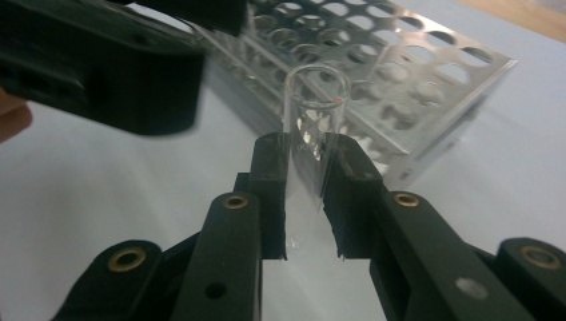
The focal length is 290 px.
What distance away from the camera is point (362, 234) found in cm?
8.0

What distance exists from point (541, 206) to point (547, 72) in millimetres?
147

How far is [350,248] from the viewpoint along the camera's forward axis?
0.081m

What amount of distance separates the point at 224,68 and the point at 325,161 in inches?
8.48

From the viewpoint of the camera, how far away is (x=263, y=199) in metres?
0.078

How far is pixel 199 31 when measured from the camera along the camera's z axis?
0.270 meters

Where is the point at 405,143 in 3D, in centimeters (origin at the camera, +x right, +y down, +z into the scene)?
(5.8, -0.8, 13.8)

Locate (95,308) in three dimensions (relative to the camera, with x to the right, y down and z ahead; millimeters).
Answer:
(-31, 24, 47)

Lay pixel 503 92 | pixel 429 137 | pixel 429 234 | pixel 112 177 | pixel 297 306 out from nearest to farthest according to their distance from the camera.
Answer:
pixel 429 234 → pixel 429 137 → pixel 297 306 → pixel 112 177 → pixel 503 92

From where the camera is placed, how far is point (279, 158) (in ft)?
0.281

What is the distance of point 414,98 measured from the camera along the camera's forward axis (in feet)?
0.502

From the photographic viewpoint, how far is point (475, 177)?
208mm

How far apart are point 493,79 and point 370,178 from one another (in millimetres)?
135

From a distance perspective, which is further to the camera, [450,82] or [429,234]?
[450,82]

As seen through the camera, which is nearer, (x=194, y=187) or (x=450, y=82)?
(x=450, y=82)

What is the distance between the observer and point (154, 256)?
0.189 feet

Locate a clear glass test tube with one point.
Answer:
(311, 143)

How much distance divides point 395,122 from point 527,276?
0.101 metres

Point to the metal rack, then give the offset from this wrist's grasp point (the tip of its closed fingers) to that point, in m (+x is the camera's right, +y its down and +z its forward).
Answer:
(393, 74), offset (0.054, -0.055, 0.051)
